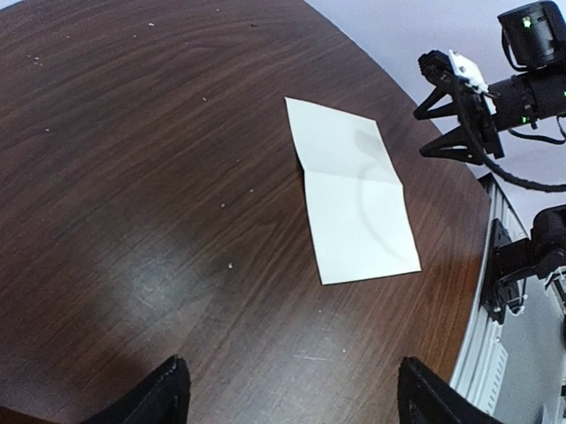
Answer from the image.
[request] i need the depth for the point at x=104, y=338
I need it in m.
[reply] 0.157 m
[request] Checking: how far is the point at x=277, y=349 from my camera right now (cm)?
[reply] 20.9 cm
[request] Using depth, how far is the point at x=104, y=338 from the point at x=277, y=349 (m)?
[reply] 0.123 m
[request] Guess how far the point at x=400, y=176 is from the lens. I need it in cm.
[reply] 36.2 cm
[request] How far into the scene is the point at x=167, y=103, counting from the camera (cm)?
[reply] 24.3 cm
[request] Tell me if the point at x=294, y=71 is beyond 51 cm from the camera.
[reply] No
